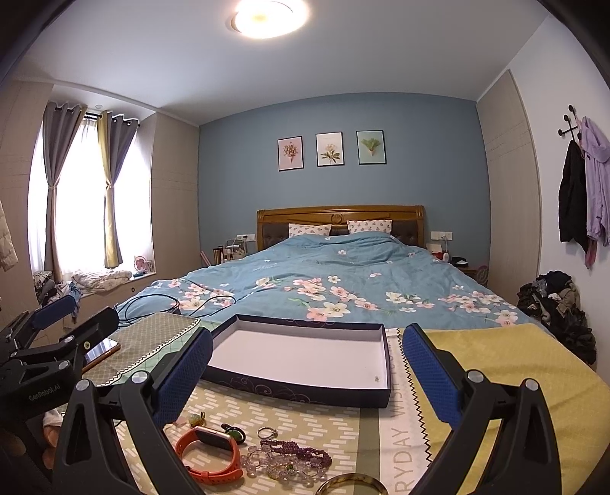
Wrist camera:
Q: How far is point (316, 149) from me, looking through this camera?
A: 2383 millimetres.
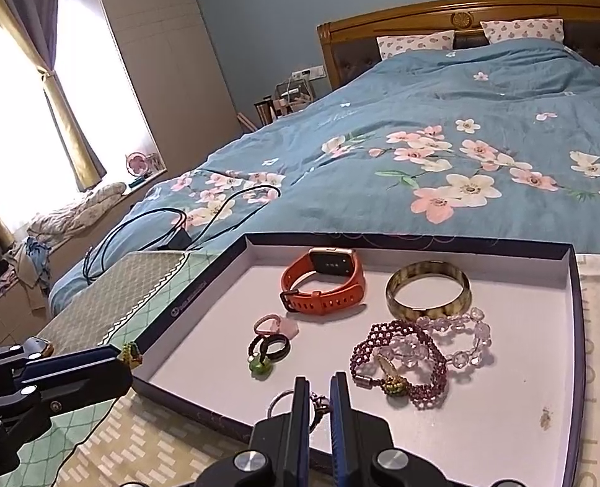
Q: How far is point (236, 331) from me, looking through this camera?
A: 300 millimetres.
